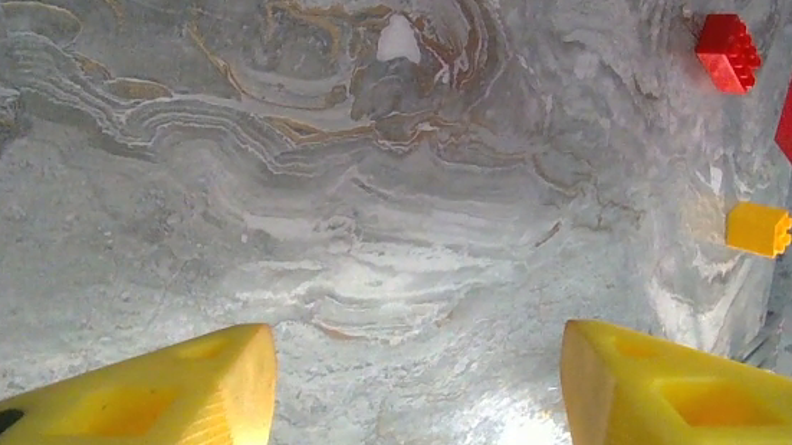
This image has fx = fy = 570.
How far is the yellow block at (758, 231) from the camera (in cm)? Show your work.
True size ~ 4.4 cm
Endpoints: (754, 254), (763, 205)
Size in the image = sqrt((763 - 754)**2 + (254 - 205)**2) = 50 px
Distance from the camera = focal length * true size / size in the image = 570 * 4.4 / 50 = 50.2 cm
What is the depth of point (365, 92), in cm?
20.5
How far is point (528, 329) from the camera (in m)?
0.30
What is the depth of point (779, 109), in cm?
54.9
